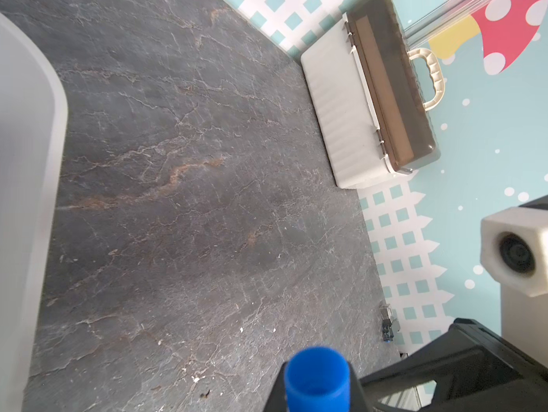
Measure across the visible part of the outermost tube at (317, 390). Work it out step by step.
Real size ≈ 1.6 cm
Edge pixels: (285, 390), (349, 390)
Size in the image = 349 − 285 = 64 px
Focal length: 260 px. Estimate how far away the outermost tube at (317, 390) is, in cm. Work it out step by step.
Distance from the camera = focal length × real size / size in the image = 260 × 1.6 / 64 = 6.5 cm
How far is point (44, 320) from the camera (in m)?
0.169
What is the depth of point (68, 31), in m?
0.224
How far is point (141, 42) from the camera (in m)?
0.279
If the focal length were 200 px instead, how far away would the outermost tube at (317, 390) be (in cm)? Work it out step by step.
Distance from the camera = focal length × real size / size in the image = 200 × 1.6 / 64 = 5.0 cm
